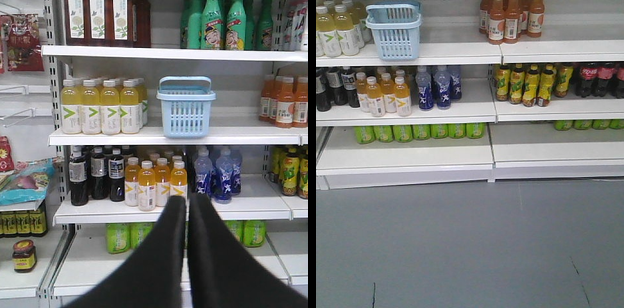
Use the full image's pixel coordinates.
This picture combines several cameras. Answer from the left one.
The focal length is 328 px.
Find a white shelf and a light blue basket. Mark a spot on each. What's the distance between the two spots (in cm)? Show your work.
White shelf: pixel (243, 131), depth ≈ 123.8 cm
Light blue basket: pixel (186, 108), depth ≈ 108.1 cm
Offset across the image ≈ 22.5 cm
Depth offset = 123.8 - 108.1 = 15.7 cm
Total distance = sqrt(offset across the image^2 + depth offset^2) = sqrt(22.5^2 + 15.7^2) = 27.4 cm
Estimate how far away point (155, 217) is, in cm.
121.4
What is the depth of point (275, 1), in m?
1.384
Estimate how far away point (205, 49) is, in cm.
109.8
